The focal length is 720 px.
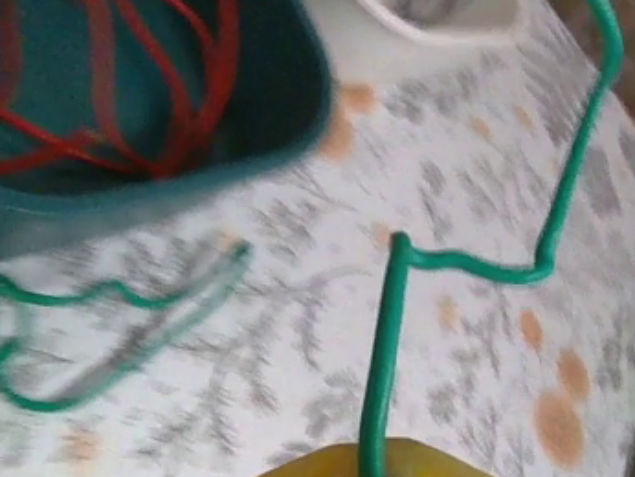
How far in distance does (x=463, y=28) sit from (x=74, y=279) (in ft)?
0.914

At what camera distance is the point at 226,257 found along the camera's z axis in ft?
0.945

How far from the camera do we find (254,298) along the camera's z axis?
0.946ft

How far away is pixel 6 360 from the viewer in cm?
22.3

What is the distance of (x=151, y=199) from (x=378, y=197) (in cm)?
17.8

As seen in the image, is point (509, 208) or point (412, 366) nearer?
point (412, 366)

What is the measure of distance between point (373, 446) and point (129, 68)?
9.47 inches

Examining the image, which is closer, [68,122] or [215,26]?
[68,122]

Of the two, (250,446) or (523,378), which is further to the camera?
(523,378)

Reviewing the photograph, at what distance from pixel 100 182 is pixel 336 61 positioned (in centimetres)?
14.4

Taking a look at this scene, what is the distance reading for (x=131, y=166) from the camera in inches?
10.63

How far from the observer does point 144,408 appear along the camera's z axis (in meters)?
0.243

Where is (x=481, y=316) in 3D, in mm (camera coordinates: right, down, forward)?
(86, 41, 369)

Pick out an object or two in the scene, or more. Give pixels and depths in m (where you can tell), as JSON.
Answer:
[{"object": "flowered table", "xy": [500, 329], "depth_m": 0.375}, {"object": "white tray", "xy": [472, 8], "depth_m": 0.419}, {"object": "green cable", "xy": [380, 366]}]

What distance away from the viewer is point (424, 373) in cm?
32.7

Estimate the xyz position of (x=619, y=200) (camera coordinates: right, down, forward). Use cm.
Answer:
(22.9, -2.8, 52.8)

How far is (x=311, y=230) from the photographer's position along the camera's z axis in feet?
1.056

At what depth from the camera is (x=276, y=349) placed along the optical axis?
284 mm
